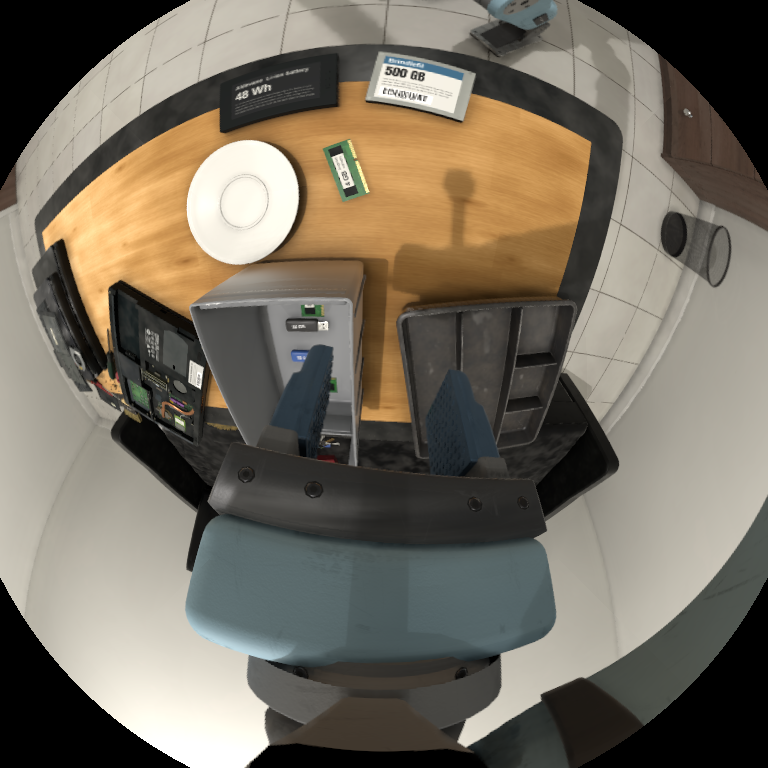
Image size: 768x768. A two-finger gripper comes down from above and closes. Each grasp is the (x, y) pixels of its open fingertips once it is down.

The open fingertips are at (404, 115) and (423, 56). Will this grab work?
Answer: Yes

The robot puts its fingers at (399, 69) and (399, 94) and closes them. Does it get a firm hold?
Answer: No

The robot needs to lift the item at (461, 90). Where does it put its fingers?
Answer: [[412, 118], [429, 56]]

